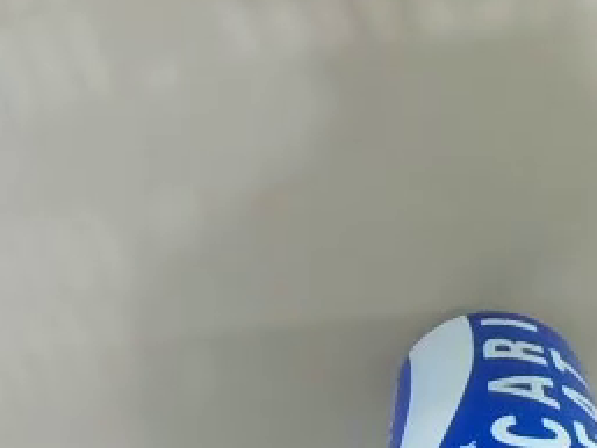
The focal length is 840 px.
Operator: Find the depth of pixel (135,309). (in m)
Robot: Its depth is about 0.23m.
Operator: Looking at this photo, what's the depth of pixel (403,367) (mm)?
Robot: It's 219mm away.
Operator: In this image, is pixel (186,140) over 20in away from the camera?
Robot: Nope
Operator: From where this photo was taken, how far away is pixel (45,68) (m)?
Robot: Looks like 0.22m.
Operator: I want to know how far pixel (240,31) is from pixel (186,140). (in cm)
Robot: Roughly 3cm.
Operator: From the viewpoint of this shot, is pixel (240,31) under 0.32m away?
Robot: Yep
